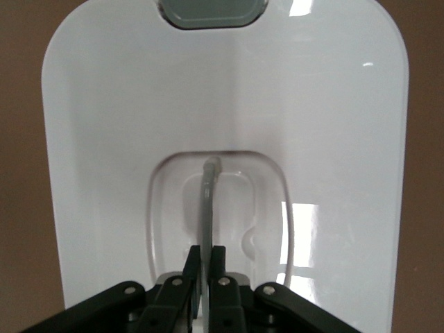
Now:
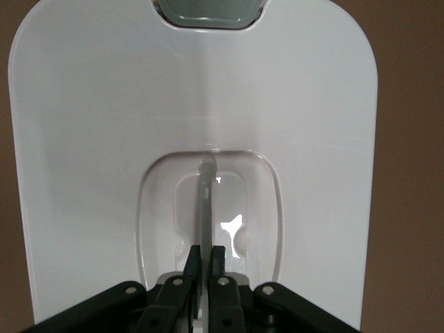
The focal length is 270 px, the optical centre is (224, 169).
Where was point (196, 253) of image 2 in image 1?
on the gripper
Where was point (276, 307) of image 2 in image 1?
on the gripper
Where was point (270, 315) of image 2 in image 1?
on the gripper
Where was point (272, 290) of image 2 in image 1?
on the gripper
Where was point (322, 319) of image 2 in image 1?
on the gripper
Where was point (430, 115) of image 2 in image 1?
out of view
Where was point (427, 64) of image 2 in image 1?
out of view
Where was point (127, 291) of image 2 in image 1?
on the gripper
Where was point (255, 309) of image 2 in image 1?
on the gripper
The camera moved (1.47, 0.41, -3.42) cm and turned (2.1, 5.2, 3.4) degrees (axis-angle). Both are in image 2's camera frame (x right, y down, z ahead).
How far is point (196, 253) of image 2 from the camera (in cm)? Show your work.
Same point in image 1: it moves with the camera, so can't triangulate
Depth by eye ≈ 15.0 cm
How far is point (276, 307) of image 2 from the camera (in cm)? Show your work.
Same point in image 1: it moves with the camera, so can't triangulate
Depth by eye ≈ 10.1 cm
